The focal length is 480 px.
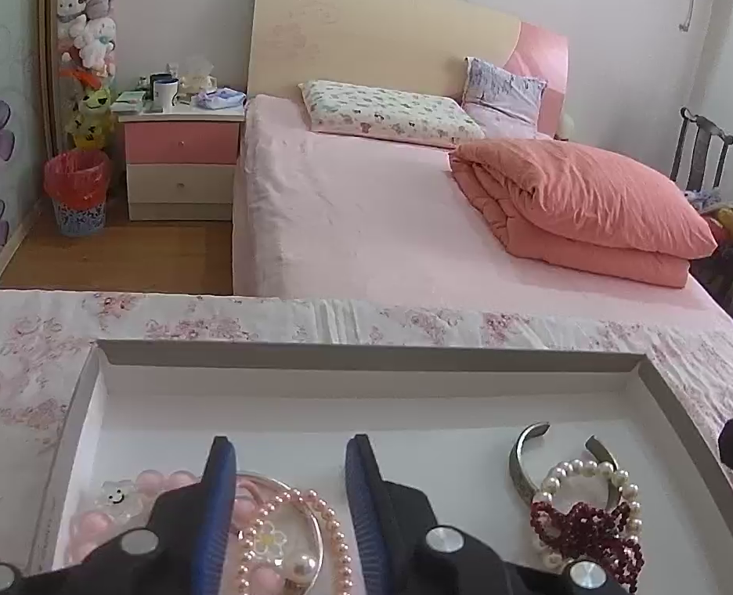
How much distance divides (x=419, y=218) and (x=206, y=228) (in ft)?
3.207

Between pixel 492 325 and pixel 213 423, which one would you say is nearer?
pixel 213 423

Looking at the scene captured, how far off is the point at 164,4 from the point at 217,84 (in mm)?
437

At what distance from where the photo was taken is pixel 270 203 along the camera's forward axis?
111.5 cm

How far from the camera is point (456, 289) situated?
96.2 cm

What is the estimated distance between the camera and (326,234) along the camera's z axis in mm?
1029

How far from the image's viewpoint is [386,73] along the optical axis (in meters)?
1.919

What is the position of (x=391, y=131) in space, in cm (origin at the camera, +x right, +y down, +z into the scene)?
(10.2, -58.2, 163.0)

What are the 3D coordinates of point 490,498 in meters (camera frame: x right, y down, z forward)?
(0.061, 0.092, 0.208)

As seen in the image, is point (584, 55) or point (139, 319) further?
point (584, 55)

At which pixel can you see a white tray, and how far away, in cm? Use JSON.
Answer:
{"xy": [371, 383], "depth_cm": 23.6}

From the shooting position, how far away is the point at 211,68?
1769 mm

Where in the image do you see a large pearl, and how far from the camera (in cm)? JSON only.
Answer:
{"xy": [305, 566], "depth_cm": 15.9}

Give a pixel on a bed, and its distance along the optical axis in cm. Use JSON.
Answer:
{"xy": [411, 213], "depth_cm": 120.1}

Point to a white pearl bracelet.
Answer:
(590,481)

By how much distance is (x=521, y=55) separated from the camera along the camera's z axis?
1973mm

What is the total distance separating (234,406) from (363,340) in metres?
0.096

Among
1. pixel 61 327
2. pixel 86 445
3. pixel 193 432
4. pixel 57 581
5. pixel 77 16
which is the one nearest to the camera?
pixel 57 581

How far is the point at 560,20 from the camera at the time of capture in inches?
77.86

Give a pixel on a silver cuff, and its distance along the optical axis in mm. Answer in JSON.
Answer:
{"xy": [525, 465], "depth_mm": 227}

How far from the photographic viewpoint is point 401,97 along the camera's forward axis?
183.0cm

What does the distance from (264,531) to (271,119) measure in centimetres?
166.8
